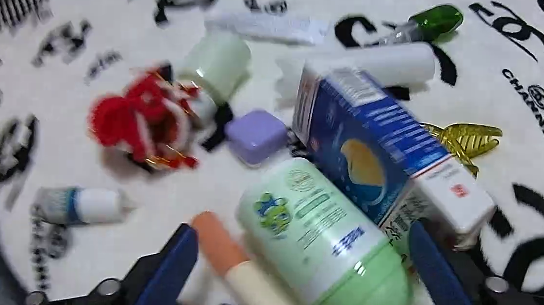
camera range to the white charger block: not found
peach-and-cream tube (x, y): x=247, y=276
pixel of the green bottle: x=329, y=252
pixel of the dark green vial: x=436, y=20
